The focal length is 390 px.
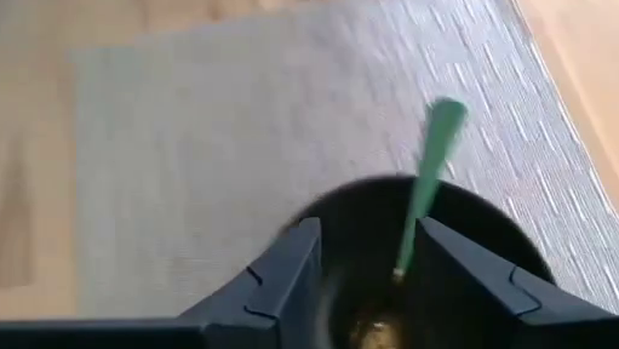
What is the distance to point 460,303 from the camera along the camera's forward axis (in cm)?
7.5

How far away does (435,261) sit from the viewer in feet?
0.28

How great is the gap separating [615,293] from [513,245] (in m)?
0.12

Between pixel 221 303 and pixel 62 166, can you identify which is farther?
pixel 62 166

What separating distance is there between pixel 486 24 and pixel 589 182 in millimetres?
144

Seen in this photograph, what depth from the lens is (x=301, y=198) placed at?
0.27 m

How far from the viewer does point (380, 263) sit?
8.83 inches

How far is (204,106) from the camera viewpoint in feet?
0.97

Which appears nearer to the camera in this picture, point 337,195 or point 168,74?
point 337,195

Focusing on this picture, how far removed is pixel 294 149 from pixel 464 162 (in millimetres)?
121

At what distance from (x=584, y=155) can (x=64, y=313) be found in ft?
1.21

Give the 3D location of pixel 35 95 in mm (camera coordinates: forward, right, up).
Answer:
(306, -206, 60)

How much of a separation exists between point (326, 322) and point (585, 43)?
29.4 centimetres

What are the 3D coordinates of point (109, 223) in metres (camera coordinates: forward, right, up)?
(0.274, -0.135, -0.033)

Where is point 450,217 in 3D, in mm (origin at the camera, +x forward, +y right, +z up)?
(200, 73, -22)

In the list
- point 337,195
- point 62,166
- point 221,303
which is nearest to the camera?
point 221,303

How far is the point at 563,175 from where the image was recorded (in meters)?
0.27

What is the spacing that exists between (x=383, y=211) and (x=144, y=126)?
0.624ft

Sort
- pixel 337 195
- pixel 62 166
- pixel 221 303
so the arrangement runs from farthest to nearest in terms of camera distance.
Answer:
pixel 62 166 > pixel 337 195 > pixel 221 303

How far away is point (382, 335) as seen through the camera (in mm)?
218

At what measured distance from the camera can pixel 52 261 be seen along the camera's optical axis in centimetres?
26.9

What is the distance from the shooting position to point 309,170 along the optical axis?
0.911ft

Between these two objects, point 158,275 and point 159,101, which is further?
point 159,101
